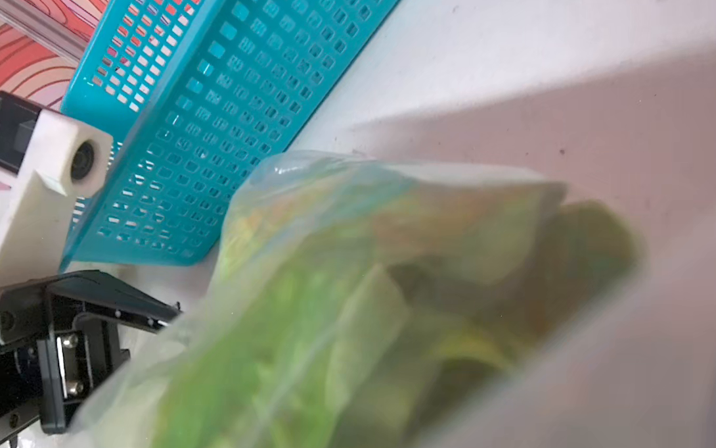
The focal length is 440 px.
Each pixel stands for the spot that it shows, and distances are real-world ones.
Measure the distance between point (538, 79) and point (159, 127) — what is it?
18.6 cm

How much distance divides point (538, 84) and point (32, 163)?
0.734 feet

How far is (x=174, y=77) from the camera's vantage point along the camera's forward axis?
22.8cm

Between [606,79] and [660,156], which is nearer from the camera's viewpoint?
[660,156]

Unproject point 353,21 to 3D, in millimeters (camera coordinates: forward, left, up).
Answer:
(275, 6, 109)

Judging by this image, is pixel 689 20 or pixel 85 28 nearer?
pixel 689 20

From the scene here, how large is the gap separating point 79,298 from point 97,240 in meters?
0.09

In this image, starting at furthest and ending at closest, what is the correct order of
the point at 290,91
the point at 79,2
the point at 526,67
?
the point at 79,2
the point at 290,91
the point at 526,67

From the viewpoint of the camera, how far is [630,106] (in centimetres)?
18.1

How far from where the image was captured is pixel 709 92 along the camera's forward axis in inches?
6.67

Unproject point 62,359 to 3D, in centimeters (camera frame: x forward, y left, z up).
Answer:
(18.1, 13.9, -5.9)

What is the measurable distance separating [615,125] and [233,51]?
17.6 centimetres

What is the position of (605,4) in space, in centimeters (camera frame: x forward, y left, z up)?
(20.3, -9.3, 7.7)

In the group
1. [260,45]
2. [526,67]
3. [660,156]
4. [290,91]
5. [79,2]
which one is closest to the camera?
[660,156]

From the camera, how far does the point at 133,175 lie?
0.810ft

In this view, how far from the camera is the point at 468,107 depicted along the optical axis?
0.746 feet

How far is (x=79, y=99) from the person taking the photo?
1.315 feet

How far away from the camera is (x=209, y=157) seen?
0.27m

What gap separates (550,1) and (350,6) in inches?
3.99

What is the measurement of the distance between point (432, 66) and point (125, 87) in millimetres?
319

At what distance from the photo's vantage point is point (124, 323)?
19.1cm

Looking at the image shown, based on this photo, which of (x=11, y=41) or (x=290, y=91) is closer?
(x=290, y=91)

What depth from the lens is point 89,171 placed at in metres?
0.21
